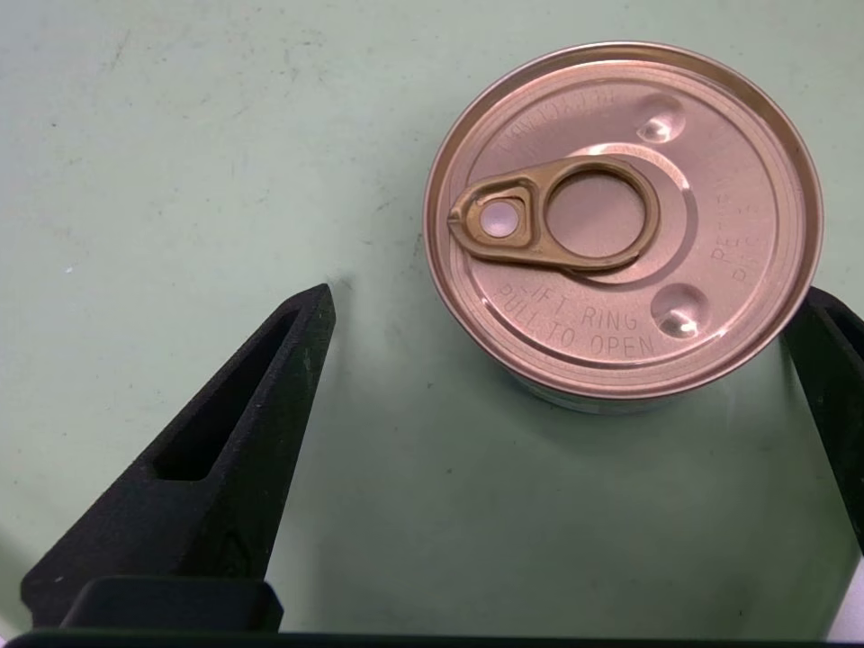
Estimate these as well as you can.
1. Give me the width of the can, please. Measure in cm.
Looks like 6.6 cm.
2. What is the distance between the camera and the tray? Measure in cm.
Estimated at 15.7 cm.
